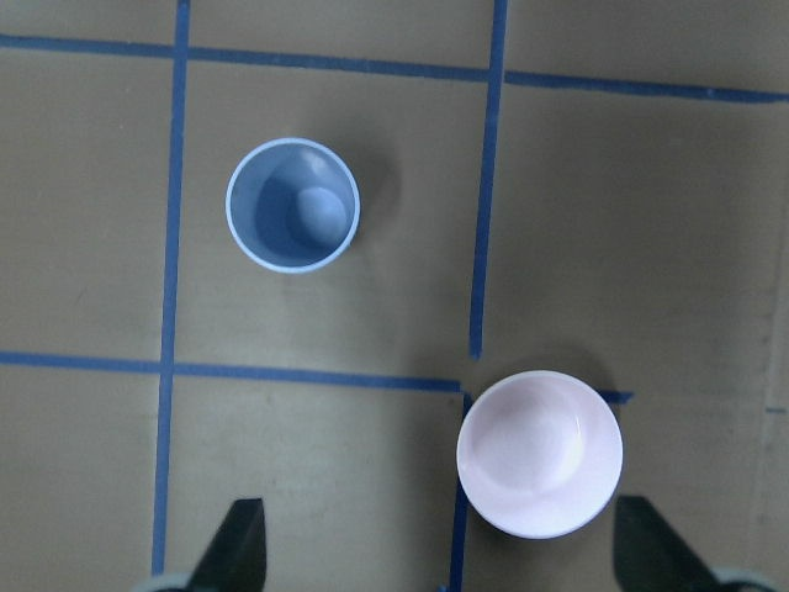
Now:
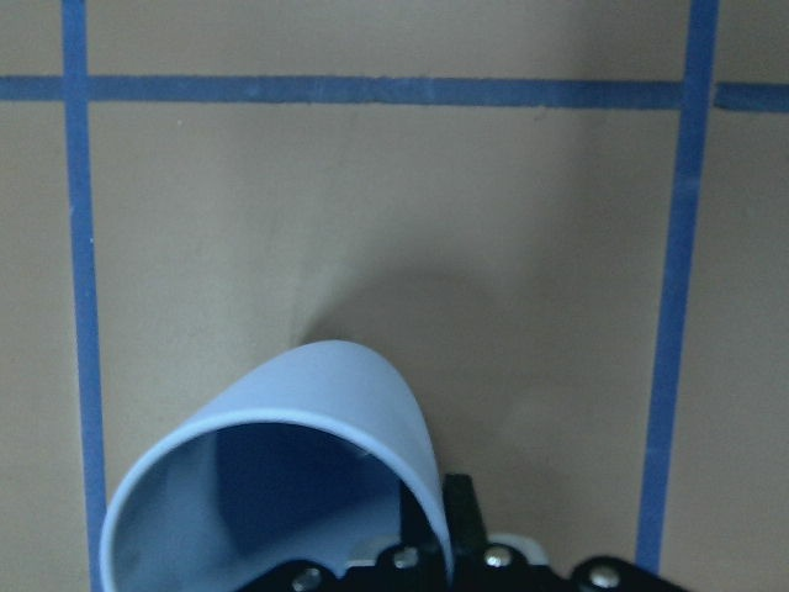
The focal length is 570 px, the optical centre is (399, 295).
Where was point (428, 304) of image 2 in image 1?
[363, 175]
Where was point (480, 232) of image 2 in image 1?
[391, 138]
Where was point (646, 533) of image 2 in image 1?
[474, 302]
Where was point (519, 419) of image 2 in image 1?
[409, 238]
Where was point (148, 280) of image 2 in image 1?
[212, 157]
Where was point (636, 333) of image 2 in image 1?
[468, 193]
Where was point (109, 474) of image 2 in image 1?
[179, 269]
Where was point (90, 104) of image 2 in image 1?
[188, 61]
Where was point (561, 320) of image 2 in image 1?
[431, 185]
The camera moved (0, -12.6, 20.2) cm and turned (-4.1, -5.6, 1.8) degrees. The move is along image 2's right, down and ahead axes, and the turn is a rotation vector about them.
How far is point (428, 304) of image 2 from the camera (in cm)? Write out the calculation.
In image 1: (363, 175)
Lens distortion: small
With the camera's turn undone = (363, 175) rotated by (4.1, 5.6, -1.8) degrees = (414, 132)
Parallax in y = 132 - 304 = -172 px
Pixels from centre = 132 - 295 = -163 px
Depth = (focal length · move down - pixels from centre · move ahead) / parallax = (570 · (-12.6) - (-163) · 20.2) / (-172) = (-7182 - (-3292.6)) / (-172) = -3889.4 / (-172) = 22.6 cm
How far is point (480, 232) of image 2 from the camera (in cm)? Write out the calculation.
In image 1: (391, 138)
Lens distortion: small
With the camera's turn undone = (391, 138) rotated by (4.1, 5.6, -1.8) degrees = (442, 92)
Parallax in y = 92 - 232 = -140 px
Pixels from centre = 92 - 295 = -203 px
Depth = (focal length · move down - pixels from centre · move ahead) / parallax = (570 · (-12.6) - (-203) · 20.2) / (-140) = (-7182 - (-4100.6)) / (-140) = -3081.4 / (-140) = 22.0 cm
